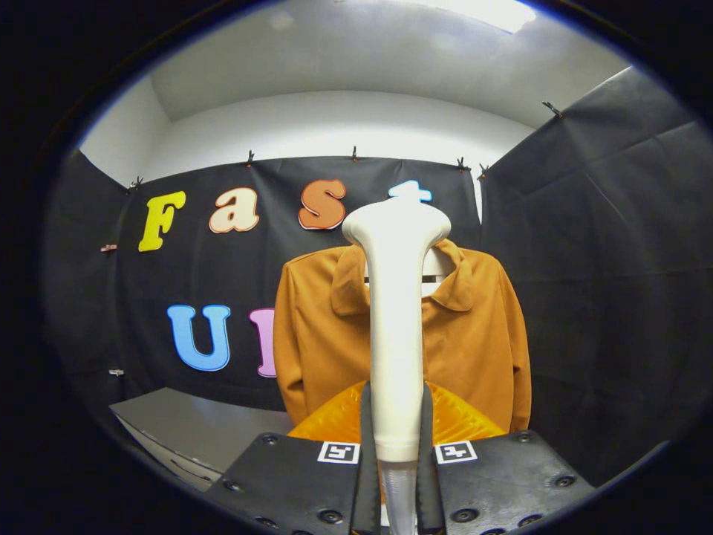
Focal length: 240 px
- So how far away from us is point (514, 426) in this picture in mm? Reply in plain English.
- 316 mm or so.
- So how far away from us is point (391, 292) in this picture in mm? Reply in plain English.
- 130 mm or so.
- So how far away from us is point (276, 136) in this picture in mm? Reply in plain English.
- 1082 mm or so.
- So how far away from us is point (350, 253) in this picture in mm? Reply in plain English.
- 404 mm or so.
- So how far away from us is point (429, 277) in this picture in mm? Reply in plain English.
- 411 mm or so.
- So how far away from us is point (500, 196) in this picture in mm? Reply in plain English.
- 986 mm or so.
- Give the 3D distance separating point (396, 396) and point (350, 253). I need it in mm. Reply in plain English.
- Around 319 mm, point to point.
- does point (396, 396) exceed 200 mm in distance from the camera
- nope
